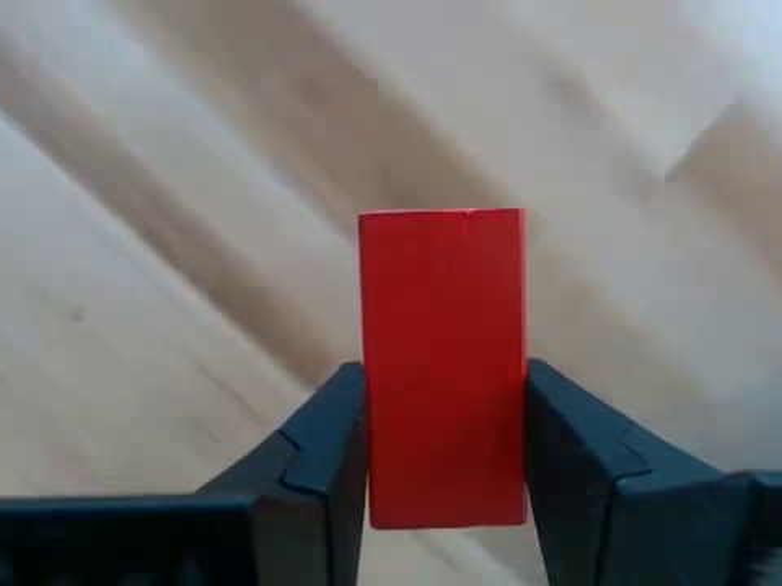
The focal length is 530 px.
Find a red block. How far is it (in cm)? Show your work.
Position in the image: (440, 258)
Endpoints: (441, 210), (443, 526)
Apparent size = sqrt((443 - 441)^2 + (526 - 210)^2) = 316 px
Physical size: about 5.6 cm
Depth = focal length * physical size / apparent size = 530 * 5.6 / 316 = 9.4 cm
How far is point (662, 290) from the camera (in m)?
0.174
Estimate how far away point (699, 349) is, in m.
0.176
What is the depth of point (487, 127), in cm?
16.9
